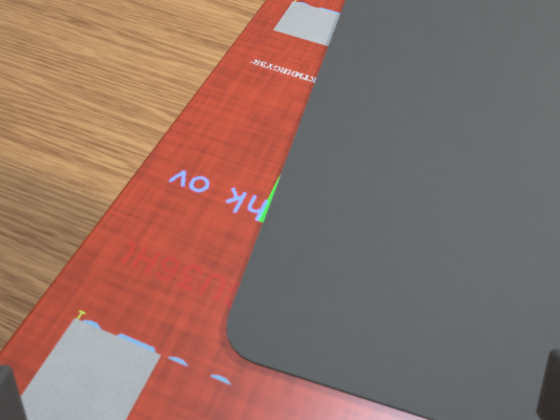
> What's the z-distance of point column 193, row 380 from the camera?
15.2 cm.
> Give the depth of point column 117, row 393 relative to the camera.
14.7 cm.
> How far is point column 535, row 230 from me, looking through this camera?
20.1 cm.
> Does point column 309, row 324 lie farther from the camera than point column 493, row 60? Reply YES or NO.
NO.
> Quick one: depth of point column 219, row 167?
20.6 cm.
